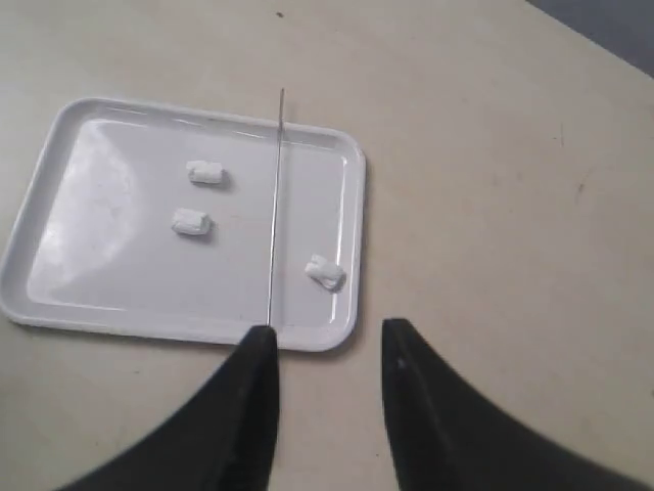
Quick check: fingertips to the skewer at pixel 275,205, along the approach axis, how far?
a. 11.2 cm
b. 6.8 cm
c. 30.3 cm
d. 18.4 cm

c

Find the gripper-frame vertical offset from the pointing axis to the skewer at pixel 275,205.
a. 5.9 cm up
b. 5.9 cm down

b

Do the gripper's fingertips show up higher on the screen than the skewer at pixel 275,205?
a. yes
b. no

b

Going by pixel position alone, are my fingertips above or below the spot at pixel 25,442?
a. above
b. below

a

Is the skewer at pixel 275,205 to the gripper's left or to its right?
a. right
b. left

b

